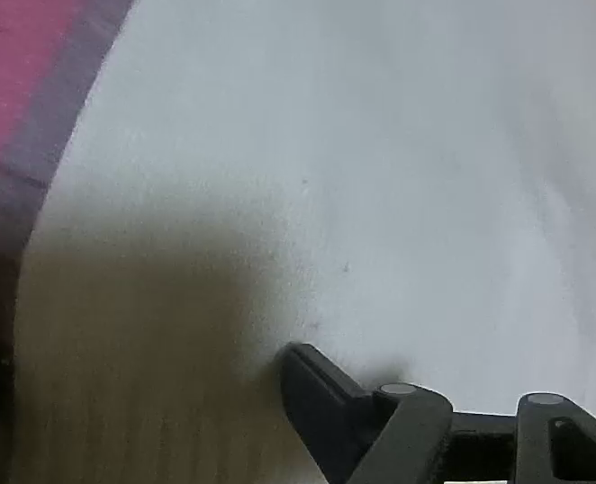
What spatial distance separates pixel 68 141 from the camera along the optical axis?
0.146 m

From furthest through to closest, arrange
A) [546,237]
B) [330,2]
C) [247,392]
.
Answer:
[546,237], [330,2], [247,392]

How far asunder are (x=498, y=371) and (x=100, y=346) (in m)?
0.126

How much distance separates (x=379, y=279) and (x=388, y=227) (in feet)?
0.056

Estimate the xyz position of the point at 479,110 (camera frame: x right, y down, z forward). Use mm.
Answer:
(71, -49, 250)

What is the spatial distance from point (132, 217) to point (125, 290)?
1.7 centimetres

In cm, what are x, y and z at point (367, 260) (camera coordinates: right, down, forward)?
(1.9, 0.5, 18.6)

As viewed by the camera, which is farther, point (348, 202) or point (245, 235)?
point (348, 202)

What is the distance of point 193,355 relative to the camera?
0.151 meters

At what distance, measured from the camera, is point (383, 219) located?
0.195 m

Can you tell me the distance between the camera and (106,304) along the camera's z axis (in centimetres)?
14.2

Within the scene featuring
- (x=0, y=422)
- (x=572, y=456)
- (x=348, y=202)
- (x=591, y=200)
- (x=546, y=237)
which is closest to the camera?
(x=572, y=456)

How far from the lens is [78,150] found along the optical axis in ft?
0.480

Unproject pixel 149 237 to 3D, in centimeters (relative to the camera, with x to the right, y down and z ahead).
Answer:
(-3.4, -0.1, 15.1)

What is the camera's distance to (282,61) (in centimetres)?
19.3

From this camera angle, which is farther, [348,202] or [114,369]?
[348,202]

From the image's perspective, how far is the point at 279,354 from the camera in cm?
16.2

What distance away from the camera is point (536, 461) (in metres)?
0.084

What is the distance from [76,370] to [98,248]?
0.027 meters

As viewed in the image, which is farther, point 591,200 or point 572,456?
point 591,200

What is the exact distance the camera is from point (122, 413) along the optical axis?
0.456 ft

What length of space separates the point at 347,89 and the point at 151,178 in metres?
0.079

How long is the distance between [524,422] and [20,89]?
125 mm
